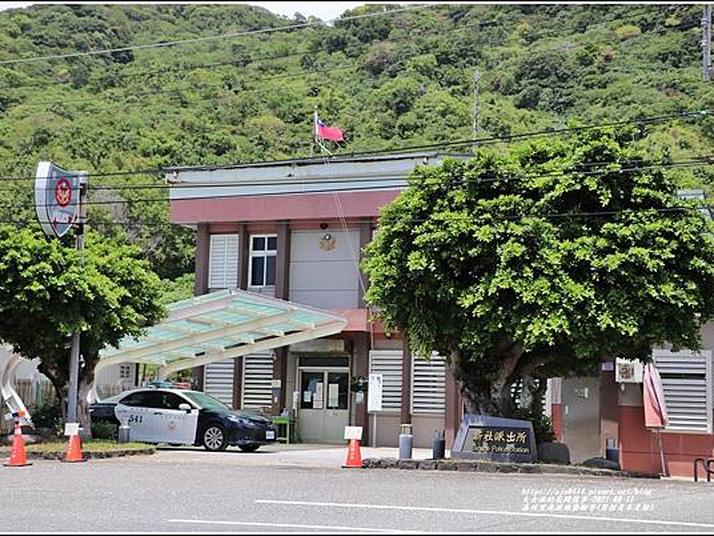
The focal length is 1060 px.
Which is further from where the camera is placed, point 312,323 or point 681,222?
point 312,323

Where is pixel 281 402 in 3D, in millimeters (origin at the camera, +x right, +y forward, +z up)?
(-2448, 34290, -4353)

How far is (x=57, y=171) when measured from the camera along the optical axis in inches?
999

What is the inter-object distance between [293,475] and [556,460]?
6491mm

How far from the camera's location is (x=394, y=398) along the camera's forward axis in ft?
109

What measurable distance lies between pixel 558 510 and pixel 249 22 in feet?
181

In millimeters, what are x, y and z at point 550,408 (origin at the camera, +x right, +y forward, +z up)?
(5507, 30042, -3994)

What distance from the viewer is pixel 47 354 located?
2501cm

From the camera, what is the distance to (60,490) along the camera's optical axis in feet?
50.4

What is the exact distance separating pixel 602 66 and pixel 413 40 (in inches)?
420

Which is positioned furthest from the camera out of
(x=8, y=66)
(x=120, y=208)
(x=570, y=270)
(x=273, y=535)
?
(x=120, y=208)

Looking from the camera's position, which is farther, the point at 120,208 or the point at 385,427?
the point at 120,208

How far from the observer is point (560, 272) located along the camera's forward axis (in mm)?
20870

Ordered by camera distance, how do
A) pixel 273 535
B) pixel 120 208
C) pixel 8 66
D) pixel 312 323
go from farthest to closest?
pixel 120 208 > pixel 8 66 > pixel 312 323 > pixel 273 535

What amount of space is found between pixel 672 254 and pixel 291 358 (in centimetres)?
1632

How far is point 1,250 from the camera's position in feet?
76.6

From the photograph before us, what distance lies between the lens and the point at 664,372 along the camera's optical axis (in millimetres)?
27426

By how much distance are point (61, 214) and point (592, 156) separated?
480 inches

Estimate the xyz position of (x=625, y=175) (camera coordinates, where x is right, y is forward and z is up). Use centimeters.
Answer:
(554, 2185, 191)

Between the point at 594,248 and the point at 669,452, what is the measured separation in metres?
7.96

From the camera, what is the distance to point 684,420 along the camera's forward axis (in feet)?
87.5

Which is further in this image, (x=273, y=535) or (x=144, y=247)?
(x=144, y=247)

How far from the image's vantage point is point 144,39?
54.5 meters
